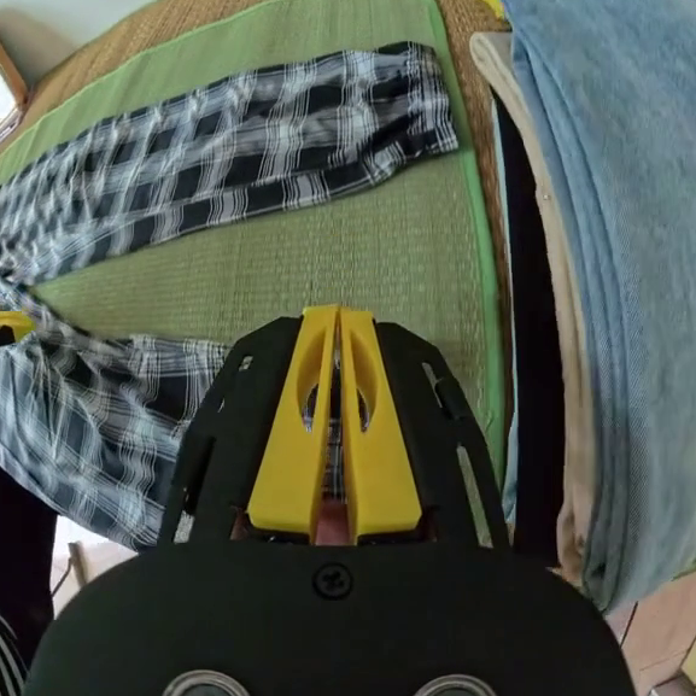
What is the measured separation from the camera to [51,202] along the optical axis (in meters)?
0.324

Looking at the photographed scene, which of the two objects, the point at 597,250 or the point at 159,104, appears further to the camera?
the point at 159,104

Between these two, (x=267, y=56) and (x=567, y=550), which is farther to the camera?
(x=267, y=56)

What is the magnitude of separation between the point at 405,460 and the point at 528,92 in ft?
0.530

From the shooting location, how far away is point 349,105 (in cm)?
22.7

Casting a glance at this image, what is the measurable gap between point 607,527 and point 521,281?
0.114m

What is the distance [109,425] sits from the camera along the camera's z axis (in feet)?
0.772

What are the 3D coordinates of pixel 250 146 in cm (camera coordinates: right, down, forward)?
(-8.4, -17.1, 24.9)

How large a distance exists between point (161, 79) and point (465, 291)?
1.490 ft

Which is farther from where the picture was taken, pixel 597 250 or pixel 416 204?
pixel 416 204

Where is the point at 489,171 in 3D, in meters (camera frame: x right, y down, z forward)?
(0.100, -0.121, 0.204)

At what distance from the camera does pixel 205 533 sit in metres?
0.056

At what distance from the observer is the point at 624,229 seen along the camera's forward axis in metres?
0.086

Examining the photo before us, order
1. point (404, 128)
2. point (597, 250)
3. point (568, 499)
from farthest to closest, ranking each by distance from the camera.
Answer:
point (404, 128), point (568, 499), point (597, 250)

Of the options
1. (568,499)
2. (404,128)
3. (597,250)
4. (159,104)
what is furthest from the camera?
(159,104)

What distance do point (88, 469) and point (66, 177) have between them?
37.9 centimetres

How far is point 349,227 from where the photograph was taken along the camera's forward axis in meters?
0.220

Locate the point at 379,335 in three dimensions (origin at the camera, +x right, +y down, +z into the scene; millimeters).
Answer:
(10, -4, 103)

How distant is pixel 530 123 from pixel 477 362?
130mm

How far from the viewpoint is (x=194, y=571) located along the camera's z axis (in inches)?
1.80

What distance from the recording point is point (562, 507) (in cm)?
12.8

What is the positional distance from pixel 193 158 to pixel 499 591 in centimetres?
35.2

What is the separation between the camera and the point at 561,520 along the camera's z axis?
126 mm
